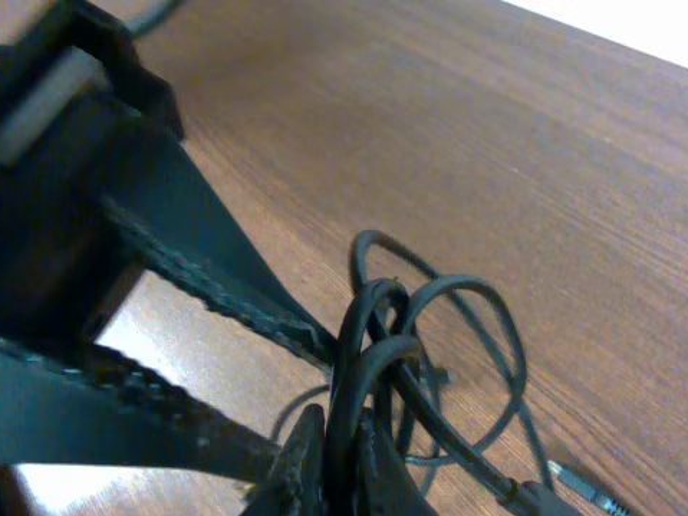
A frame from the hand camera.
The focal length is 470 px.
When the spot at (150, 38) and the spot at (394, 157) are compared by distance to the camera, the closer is the spot at (394, 157).
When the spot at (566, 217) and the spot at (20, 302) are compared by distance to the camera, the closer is the spot at (20, 302).
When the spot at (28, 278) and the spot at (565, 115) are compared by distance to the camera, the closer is the spot at (28, 278).
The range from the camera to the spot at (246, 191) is 49.5 cm.
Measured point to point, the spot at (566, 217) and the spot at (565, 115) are 13.6 cm apart.
